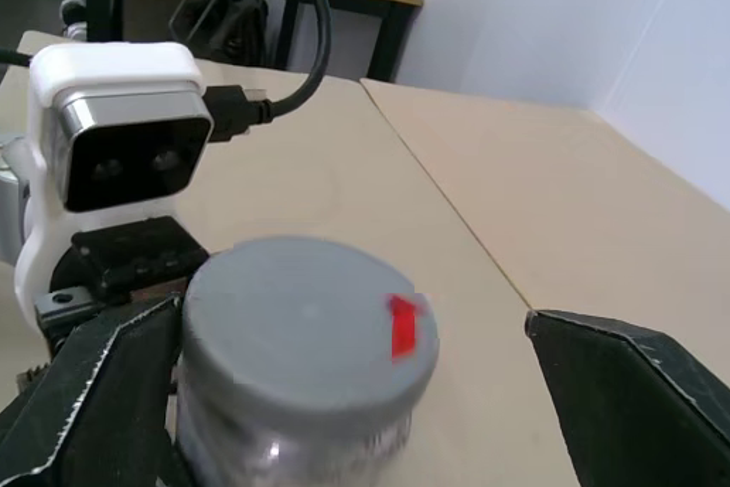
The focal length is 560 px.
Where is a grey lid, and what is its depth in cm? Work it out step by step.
Position in the image: (297, 322)
Endpoints: (184, 331), (437, 342)
Span in the image = √((437 − 184)² + (342 − 331)²) = 253 px
True span ≈ 4.9 cm
Distance = focal length × true span ÷ span in the image = 560 × 4.9 ÷ 253 = 10.8 cm
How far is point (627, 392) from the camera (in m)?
0.074
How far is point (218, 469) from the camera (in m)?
0.113
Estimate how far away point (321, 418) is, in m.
0.093
